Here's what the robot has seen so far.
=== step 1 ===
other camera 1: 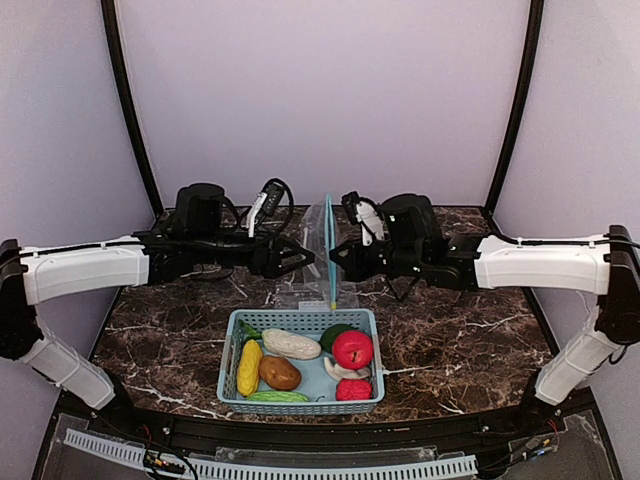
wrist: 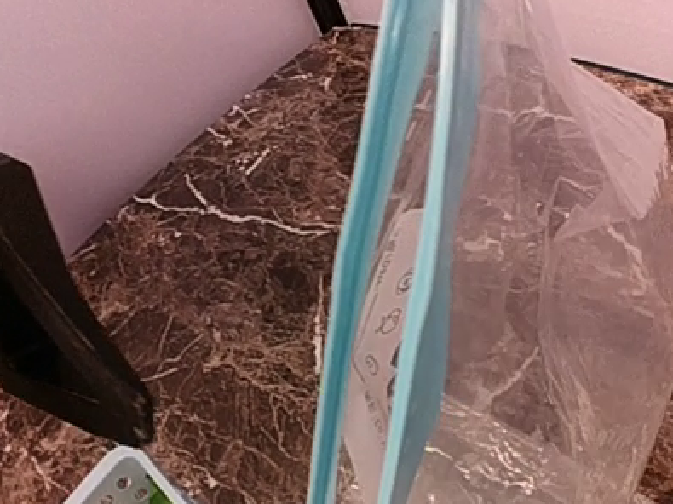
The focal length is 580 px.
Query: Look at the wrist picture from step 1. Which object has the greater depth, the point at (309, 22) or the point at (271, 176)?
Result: The point at (309, 22)
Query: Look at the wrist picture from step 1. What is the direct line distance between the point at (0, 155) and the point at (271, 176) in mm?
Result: ~421 millimetres
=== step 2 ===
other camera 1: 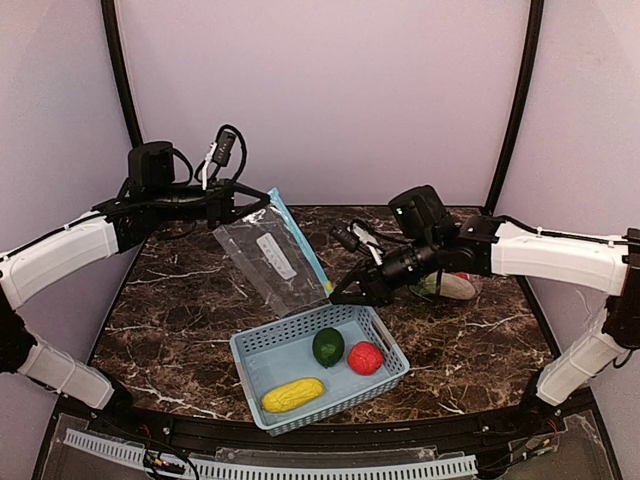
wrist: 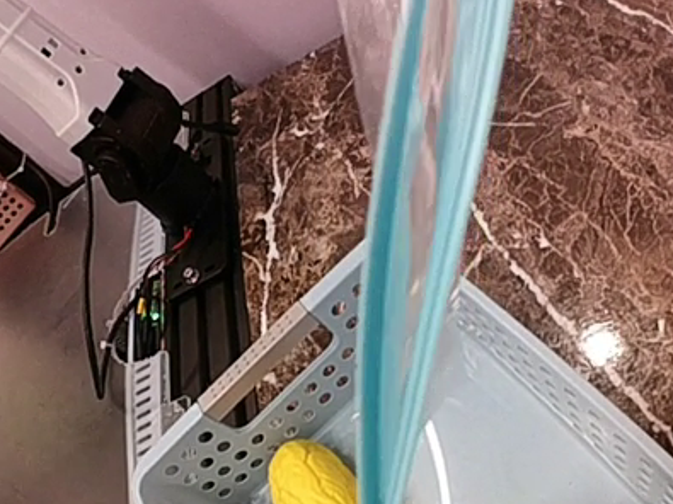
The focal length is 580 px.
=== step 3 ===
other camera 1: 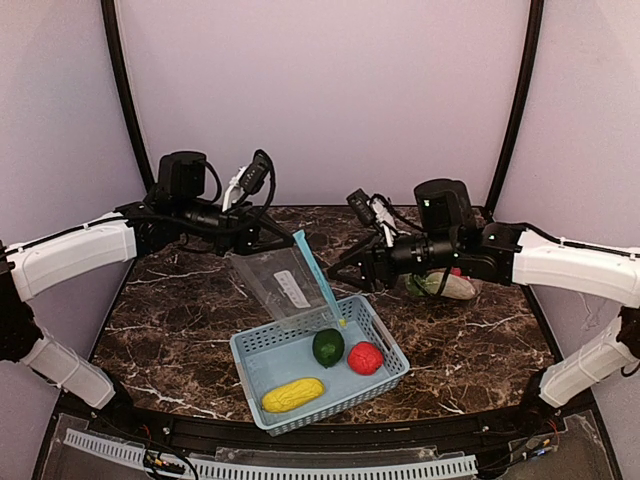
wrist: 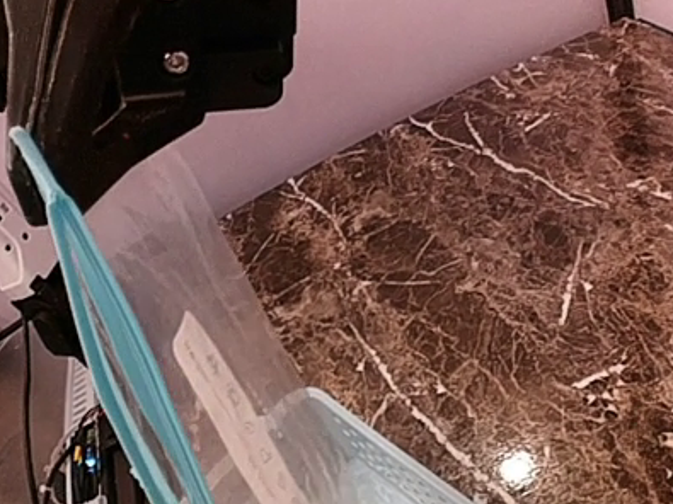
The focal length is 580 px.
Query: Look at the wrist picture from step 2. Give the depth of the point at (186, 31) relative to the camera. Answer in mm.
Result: ~633 millimetres
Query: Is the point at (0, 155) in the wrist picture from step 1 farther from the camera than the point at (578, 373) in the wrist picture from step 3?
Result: No
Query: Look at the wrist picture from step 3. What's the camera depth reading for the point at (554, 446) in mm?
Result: ~342 millimetres
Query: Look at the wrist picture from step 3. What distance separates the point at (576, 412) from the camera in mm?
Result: ~352 millimetres
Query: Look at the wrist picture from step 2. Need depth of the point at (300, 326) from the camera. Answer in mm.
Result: ~301 millimetres
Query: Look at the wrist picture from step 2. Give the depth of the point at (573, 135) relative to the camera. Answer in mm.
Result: ~389 millimetres
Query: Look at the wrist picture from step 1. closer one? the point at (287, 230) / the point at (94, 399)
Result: The point at (94, 399)
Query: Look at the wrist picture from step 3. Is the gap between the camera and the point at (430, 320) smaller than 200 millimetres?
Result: No
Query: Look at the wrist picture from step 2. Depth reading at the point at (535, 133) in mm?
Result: ~405 millimetres
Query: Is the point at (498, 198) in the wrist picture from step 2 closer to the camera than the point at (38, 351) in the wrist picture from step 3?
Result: Yes
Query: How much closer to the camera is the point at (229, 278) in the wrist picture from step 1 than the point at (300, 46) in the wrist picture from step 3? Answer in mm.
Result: 170 millimetres
